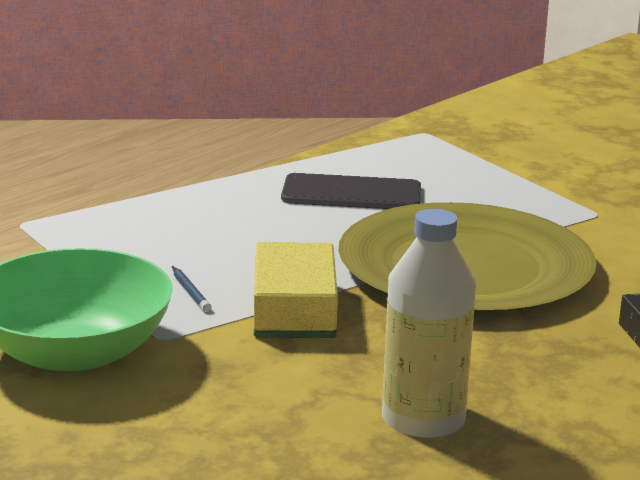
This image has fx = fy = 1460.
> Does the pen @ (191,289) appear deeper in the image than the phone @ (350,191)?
no
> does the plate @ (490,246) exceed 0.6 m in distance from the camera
yes
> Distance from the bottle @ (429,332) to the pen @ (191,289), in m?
0.30
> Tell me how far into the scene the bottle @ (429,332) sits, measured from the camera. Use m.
1.05
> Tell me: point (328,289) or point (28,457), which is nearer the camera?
point (28,457)
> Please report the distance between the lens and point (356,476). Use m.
1.04
